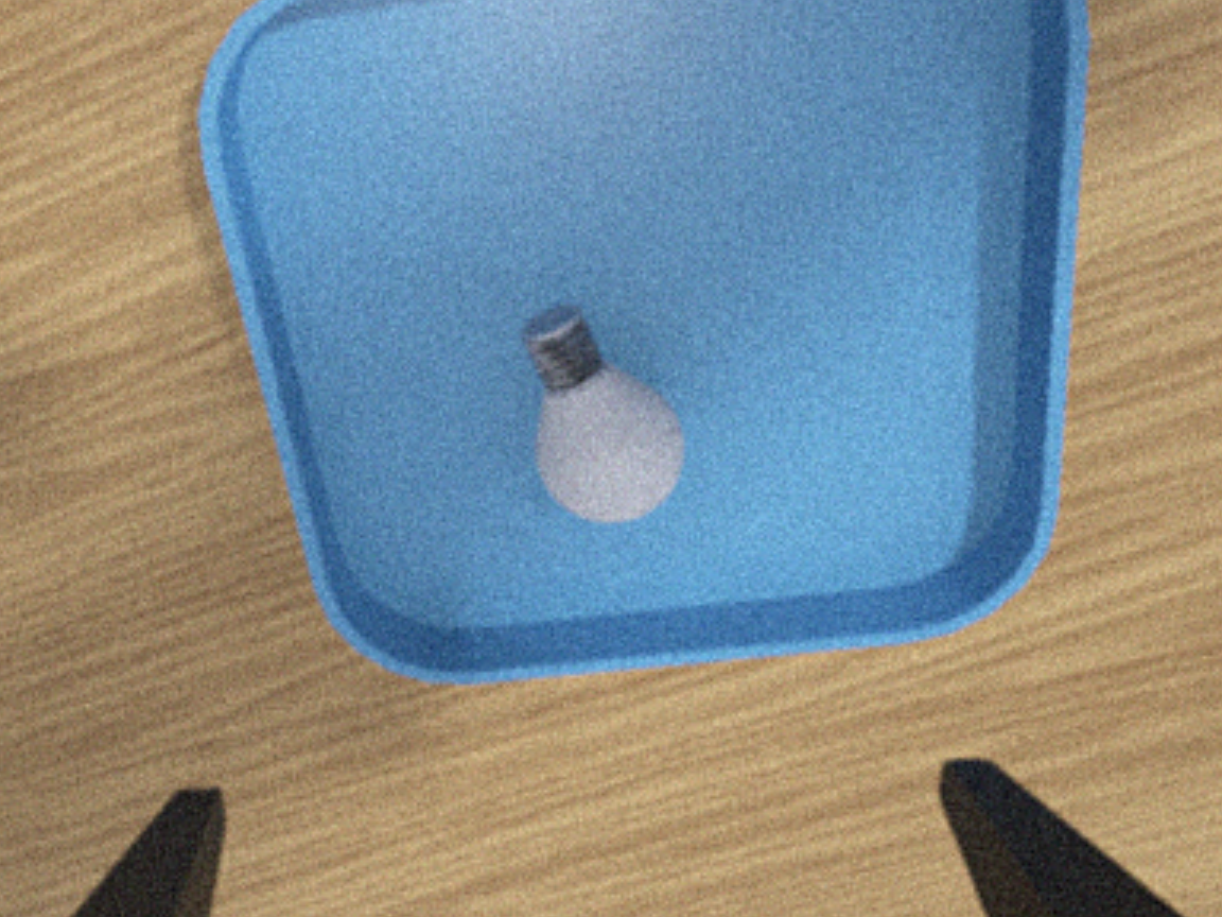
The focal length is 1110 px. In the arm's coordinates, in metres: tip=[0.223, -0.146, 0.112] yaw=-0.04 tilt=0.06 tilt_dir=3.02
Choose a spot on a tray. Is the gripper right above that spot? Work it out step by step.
Tray: pixel (717, 243)
Where the gripper would land: (560, 392)
Error right in the image ≈ 0.034 m
Error up in the image ≈ 0.023 m
Image right, in the arm's axes = (cos(yaw), sin(yaw)) = (cos(-0.04), sin(-0.04)) = (0.999, -0.040)
Image up, in the arm's axes = (-sin(yaw), cos(yaw)) = (0.040, 0.999)
Move = error right · image right + error up · image up = 0.034 · (0.999, -0.040) + 0.023 · (0.040, 0.999) = (0.035, 0.022) m
Target = tip + move = (0.223, -0.146) + (0.035, 0.022) = (0.258, -0.124) m
Distance to move = √(0.035² + 0.022²) = 0.041 m
Lined up (within 0.02 m)? 0.041 ≥ 0.02, so no
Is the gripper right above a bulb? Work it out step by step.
Bulb: pixel (599, 425)
Where the gripper would land: (560, 392)
Error right in the image ≈ 0.008 m
Error up in the image ≈ -0.006 m
Image right, in the arm's axes = (cos(yaw), sin(yaw)) = (cos(-0.04), sin(-0.04)) = (0.999, -0.040)
Image up, in the arm's axes = (-sin(yaw), cos(yaw)) = (0.040, 0.999)
Move = error right · image right + error up · image up = 0.008 · (0.999, -0.040) + (-0.006) · (0.040, 0.999) = (0.008, -0.006) m
Target = tip + move = (0.223, -0.146) + (0.008, -0.006) = (0.231, -0.152) m
Distance to move = √(0.008² + (-0.006)²) = 0.010 m
Lined up (within 0.02 m)? 0.010 < 0.02, so yes
